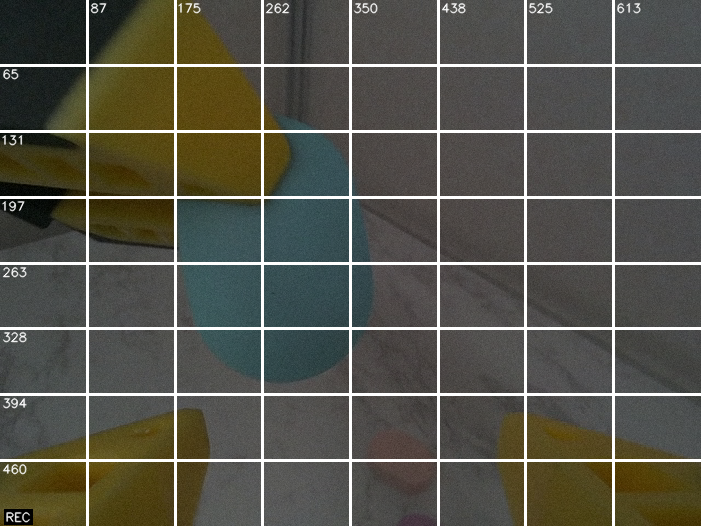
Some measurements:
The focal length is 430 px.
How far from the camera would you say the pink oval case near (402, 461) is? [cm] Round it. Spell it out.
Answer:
thirty-seven centimetres
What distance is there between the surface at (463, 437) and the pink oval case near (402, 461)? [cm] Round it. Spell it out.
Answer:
nine centimetres
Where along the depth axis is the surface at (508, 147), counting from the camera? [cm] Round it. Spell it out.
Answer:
fifty-eight centimetres
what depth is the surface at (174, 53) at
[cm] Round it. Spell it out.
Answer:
seven centimetres
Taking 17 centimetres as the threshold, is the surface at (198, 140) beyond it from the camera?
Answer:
no
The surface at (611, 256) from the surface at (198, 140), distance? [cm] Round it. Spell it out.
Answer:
fifty-eight centimetres
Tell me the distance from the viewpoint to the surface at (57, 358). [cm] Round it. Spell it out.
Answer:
forty-five centimetres
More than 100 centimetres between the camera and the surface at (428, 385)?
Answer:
no
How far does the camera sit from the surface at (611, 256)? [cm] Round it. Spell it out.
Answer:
fifty-four centimetres
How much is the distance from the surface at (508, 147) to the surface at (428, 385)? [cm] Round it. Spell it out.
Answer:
thirty-four centimetres
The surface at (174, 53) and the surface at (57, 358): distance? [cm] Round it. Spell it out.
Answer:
forty-nine centimetres
